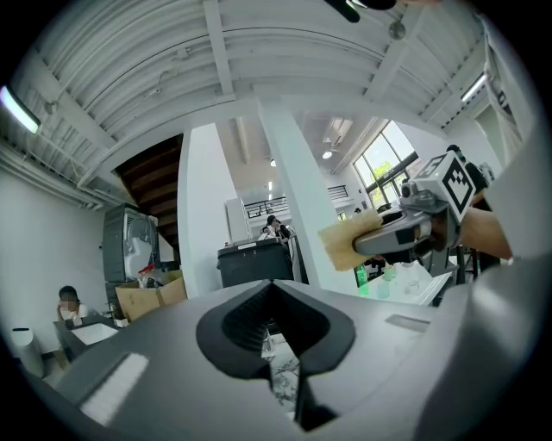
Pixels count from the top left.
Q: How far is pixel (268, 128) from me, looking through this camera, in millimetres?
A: about 922 millimeters
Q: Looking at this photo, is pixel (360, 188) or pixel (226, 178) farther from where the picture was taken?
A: pixel (360, 188)
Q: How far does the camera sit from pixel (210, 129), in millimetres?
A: about 2090 millimeters
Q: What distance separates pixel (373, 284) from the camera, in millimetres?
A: about 738 millimeters
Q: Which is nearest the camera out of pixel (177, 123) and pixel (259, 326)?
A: pixel (259, 326)
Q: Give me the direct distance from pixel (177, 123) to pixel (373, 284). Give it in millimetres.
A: about 2338 millimeters
